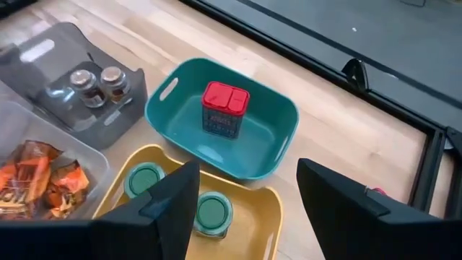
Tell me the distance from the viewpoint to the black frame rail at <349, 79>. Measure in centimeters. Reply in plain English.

The range from the camera to the black frame rail at <349, 79> is 46.8 centimeters.

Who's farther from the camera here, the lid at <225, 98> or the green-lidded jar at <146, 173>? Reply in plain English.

Of the lid at <225, 98> and the green-lidded jar at <146, 173>, the one sitting further away is the lid.

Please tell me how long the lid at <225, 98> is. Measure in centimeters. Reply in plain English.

The actual length of the lid at <225, 98> is close to 6.6 centimeters.

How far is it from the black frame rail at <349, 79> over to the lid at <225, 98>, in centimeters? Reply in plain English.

The real-world distance between the black frame rail at <349, 79> and the lid at <225, 98> is approximately 28.4 centimeters.

